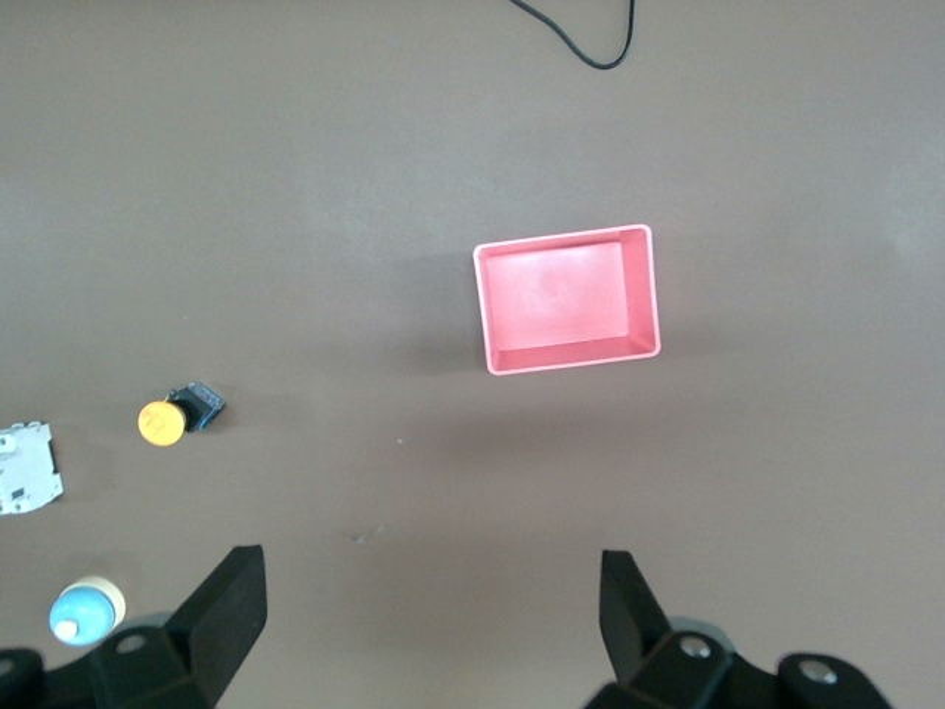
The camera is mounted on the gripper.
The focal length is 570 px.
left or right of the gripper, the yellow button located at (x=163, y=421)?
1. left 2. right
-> 1. left
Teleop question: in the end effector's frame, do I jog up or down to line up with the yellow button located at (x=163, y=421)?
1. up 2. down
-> 2. down
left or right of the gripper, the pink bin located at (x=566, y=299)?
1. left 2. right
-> 2. right
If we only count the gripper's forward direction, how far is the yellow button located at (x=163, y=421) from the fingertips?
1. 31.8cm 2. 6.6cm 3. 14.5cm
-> 1. 31.8cm
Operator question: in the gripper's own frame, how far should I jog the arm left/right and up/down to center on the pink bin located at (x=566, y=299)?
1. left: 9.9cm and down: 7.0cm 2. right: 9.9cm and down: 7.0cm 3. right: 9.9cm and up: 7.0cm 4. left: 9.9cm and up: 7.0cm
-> 3. right: 9.9cm and up: 7.0cm
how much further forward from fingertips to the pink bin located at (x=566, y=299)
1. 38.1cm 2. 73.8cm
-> 1. 38.1cm
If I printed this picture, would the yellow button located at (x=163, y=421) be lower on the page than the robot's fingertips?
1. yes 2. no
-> 2. no
